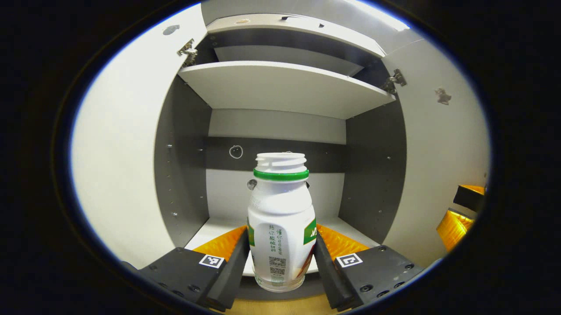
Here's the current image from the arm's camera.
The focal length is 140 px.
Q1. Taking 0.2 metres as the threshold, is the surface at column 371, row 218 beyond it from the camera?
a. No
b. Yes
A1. b.

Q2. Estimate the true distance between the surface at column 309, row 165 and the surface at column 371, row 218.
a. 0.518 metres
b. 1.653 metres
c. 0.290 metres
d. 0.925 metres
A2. c.

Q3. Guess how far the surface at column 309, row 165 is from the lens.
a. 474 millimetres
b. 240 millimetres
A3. a.

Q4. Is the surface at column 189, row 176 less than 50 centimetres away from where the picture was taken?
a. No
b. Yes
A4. b.

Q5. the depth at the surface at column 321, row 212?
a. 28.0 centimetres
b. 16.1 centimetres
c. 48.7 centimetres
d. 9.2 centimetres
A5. c.

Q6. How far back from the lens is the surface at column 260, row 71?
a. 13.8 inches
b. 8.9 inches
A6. b.

